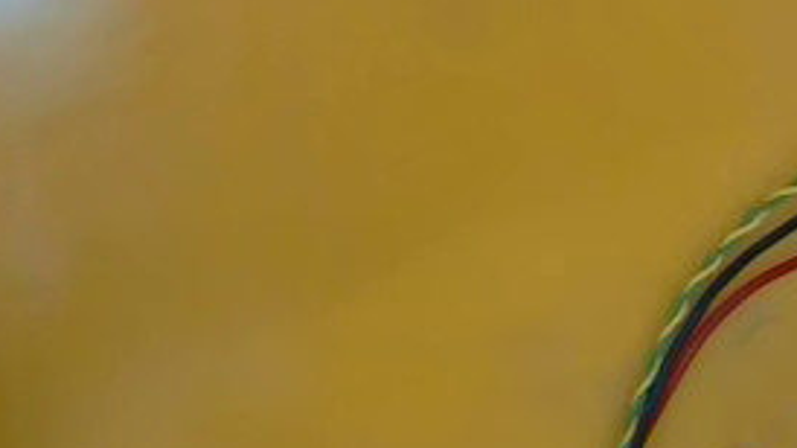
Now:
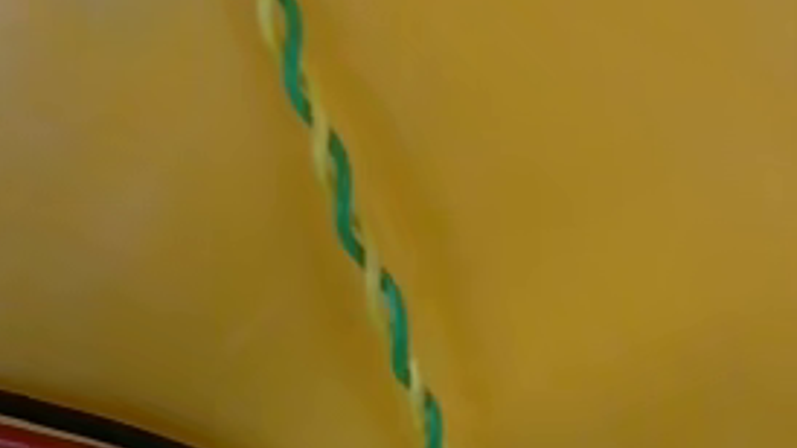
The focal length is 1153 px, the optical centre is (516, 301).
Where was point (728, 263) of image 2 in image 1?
[716, 178]
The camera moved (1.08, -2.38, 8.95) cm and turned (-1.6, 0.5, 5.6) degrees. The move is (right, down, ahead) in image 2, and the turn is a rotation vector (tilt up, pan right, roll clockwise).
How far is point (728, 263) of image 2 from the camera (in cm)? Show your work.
Match in image 1: (716, 178)
Lens distortion: small
With the camera's turn undone = (716, 178) rotated by (1.6, -0.5, -5.6) degrees = (692, 127)
Shift in y = 127 - 263 = -136 px
Pixels from centre = 127 - 301 = -174 px
Depth = (focal length * move down - pixels from centre * move ahead) / shift = (1153 * (-2.38) - (-174) * 8.95) / (-136) = (-2744.14 - (-1557.3)) / (-136) = -1186.84 / (-136) = 8.7 cm
